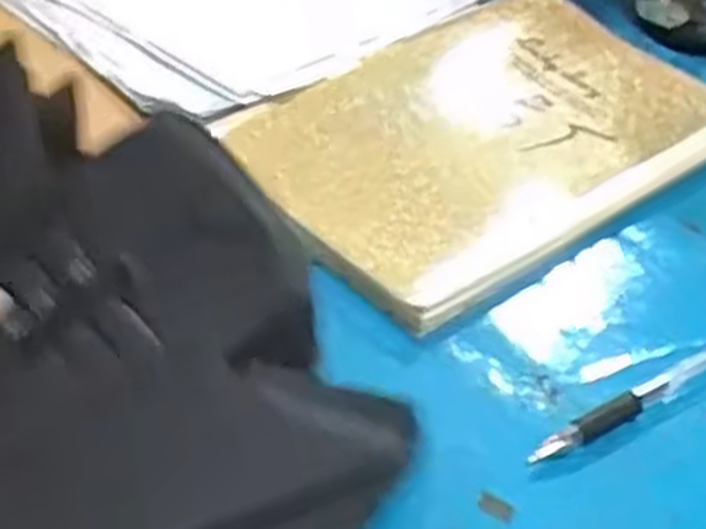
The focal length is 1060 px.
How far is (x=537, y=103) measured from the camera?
1.861ft

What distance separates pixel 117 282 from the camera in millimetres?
355

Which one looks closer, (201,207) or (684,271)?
(201,207)

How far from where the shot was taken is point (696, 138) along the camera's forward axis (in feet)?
1.82

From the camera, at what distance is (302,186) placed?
50.2cm

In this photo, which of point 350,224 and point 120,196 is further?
point 350,224

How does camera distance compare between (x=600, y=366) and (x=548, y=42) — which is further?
(x=548, y=42)

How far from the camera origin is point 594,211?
51.6 cm

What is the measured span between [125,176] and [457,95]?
0.24 meters

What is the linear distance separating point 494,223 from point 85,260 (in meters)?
0.22

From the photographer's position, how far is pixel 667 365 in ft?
1.45

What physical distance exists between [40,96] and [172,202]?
86mm

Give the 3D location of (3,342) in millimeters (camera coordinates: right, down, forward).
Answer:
(-115, 26, 345)

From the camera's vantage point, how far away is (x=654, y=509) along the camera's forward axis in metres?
0.39

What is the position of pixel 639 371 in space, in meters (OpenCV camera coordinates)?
(0.118, 0.044, 0.437)

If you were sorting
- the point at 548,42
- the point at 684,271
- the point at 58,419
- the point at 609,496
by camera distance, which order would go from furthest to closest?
1. the point at 548,42
2. the point at 684,271
3. the point at 609,496
4. the point at 58,419

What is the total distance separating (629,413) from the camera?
1.385 ft

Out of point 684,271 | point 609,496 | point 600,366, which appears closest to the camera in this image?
point 609,496

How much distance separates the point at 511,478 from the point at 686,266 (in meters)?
0.15

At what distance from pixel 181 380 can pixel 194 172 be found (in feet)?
0.24

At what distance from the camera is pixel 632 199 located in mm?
525

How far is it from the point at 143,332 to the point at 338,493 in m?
0.08

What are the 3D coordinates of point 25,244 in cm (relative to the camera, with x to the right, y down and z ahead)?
(-11.2, -0.7, 36.1)
